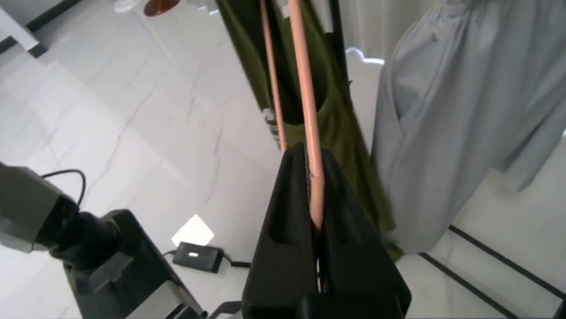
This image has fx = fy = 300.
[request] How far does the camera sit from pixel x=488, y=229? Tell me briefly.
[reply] That's 1.00 meters.
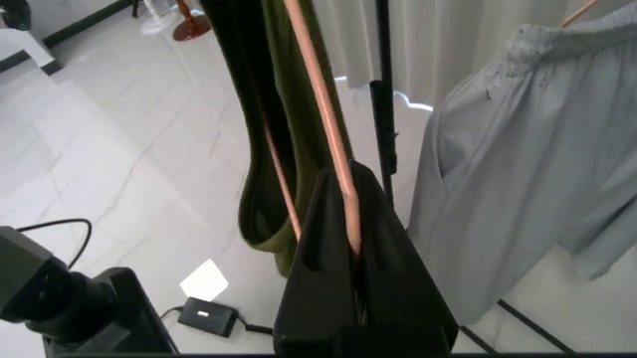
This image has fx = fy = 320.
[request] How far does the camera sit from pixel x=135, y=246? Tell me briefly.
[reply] That's 1.42 meters.
